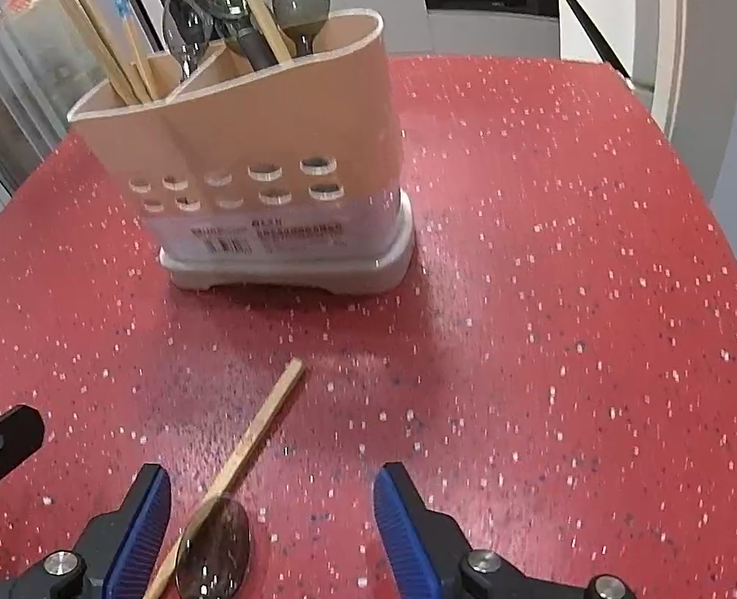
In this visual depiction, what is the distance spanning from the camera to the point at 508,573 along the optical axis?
0.069 m

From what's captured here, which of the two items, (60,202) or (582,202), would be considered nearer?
(582,202)

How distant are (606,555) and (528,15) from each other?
1.887 meters

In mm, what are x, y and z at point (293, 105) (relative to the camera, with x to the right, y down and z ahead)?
(-26, -75, 163)

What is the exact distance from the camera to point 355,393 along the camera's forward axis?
0.677ft

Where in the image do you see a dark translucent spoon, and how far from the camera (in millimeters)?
[213, 558], 150 millimeters

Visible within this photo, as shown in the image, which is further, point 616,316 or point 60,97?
point 60,97

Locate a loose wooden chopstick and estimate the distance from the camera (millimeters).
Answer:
(261, 425), 195 millimeters

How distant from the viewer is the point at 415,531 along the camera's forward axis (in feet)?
0.281

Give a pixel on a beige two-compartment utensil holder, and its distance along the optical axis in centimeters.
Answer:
(276, 137), 17.6 centimeters

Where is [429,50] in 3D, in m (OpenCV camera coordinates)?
(0.309, -1.055, 1.728)

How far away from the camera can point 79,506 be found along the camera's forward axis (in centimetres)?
17.8

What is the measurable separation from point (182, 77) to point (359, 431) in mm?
208

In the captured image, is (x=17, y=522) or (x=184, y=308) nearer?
(x=17, y=522)

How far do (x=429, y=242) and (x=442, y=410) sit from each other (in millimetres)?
107

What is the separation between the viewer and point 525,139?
0.332m

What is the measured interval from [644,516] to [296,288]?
0.699 ft

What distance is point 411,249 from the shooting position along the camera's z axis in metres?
0.251

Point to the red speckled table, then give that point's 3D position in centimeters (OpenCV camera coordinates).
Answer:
(579, 299), at (11.3, -0.3, 22.5)

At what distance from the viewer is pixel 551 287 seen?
0.233 metres

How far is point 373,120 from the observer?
7.04 inches
